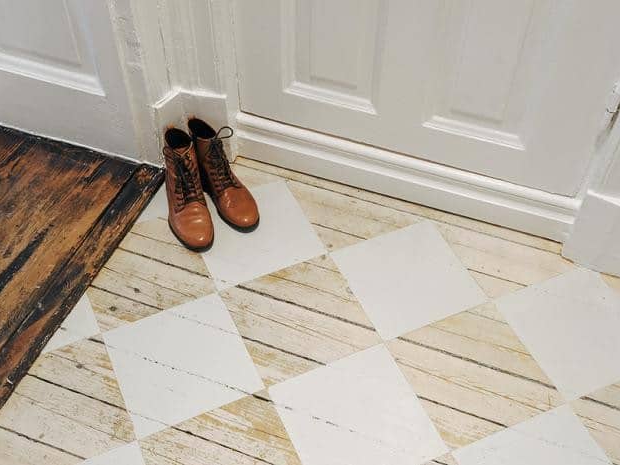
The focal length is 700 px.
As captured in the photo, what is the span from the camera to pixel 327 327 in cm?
146

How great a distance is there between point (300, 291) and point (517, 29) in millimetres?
688

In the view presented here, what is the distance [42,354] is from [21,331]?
8 cm

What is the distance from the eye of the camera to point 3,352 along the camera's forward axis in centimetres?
140

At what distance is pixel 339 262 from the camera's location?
1580 millimetres

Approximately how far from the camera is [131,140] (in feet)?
5.65

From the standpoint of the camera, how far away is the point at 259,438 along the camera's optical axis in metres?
1.29

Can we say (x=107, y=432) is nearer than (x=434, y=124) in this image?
Yes

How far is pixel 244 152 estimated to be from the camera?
1.82m

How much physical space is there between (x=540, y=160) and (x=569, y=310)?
33cm

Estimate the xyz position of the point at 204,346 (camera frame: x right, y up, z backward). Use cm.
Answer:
(-21, -23, -142)

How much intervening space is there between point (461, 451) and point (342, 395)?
9.5 inches

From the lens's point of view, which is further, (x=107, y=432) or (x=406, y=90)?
(x=406, y=90)

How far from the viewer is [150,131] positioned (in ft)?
5.56

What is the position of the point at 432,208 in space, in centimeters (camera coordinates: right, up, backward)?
(30, 6, -171)

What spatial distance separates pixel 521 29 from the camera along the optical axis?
1340mm

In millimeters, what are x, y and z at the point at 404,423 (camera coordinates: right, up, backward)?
(177, -358, -1314)

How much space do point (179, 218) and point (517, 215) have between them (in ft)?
2.56

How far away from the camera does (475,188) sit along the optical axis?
163 cm

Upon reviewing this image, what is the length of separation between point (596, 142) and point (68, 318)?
1.15m

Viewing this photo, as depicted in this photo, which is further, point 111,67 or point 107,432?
point 111,67
